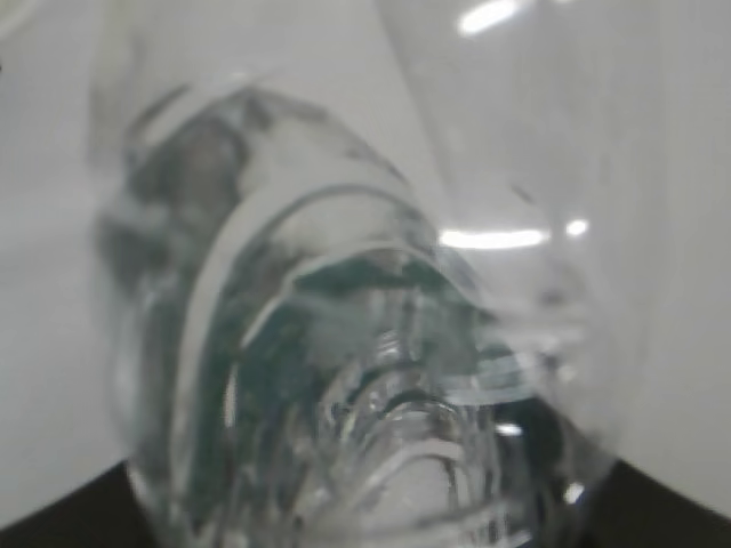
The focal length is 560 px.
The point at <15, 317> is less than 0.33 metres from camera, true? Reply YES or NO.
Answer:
YES
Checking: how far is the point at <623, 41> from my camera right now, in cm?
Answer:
The depth is 38.4 centimetres.
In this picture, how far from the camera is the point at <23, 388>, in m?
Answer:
The depth is 0.263 metres.
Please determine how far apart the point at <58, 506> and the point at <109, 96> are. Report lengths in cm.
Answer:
About 30.0 centimetres apart.
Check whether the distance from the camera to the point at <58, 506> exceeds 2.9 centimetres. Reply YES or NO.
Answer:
YES
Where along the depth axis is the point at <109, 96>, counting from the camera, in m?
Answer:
Depth: 0.319 metres.
